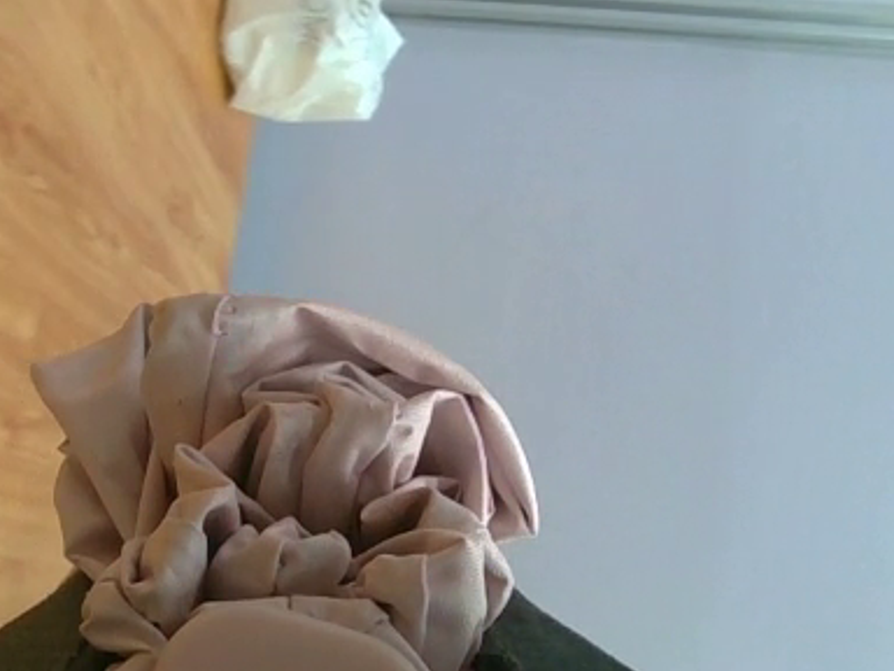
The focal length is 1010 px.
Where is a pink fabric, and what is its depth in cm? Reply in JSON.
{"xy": [294, 471], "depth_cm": 11.1}
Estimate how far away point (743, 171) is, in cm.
84.1
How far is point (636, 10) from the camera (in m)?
0.867
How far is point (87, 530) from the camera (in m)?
0.125
